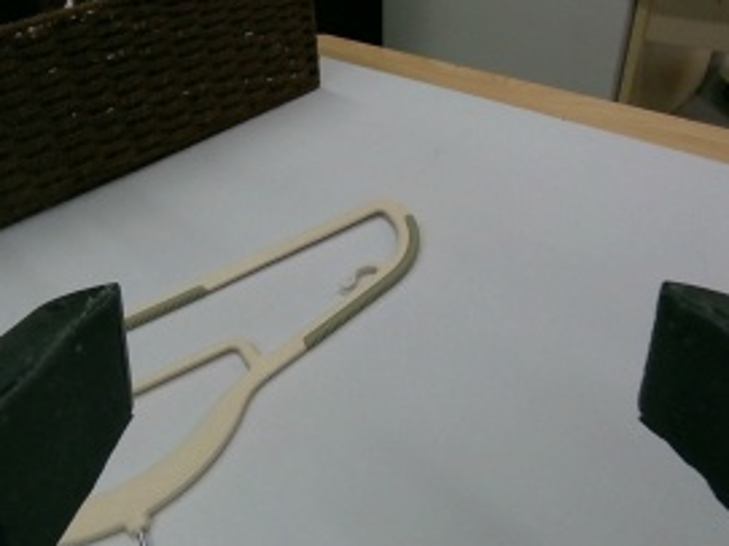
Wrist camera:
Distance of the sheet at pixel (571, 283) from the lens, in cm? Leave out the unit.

31.4

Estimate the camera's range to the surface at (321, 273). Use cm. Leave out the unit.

33.7

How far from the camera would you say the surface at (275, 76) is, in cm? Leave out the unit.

50.6

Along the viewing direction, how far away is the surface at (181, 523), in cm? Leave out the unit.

22.3

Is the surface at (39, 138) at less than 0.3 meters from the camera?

nope

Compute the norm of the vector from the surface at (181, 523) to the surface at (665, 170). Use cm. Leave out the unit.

35.8

